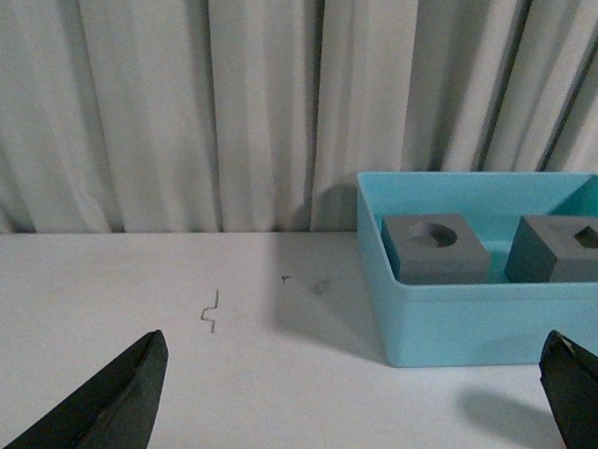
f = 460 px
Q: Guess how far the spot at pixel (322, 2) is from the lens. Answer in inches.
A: Its depth is about 19.5 in.
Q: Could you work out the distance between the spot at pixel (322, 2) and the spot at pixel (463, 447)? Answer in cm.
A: Looks like 44.9 cm.
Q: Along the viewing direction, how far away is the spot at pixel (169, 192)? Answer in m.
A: Looks like 0.605 m.
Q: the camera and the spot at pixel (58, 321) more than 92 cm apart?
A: nope
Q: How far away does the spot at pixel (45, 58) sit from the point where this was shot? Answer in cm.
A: It's about 50.6 cm away.
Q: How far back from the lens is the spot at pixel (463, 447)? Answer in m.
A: I'd estimate 0.364 m.
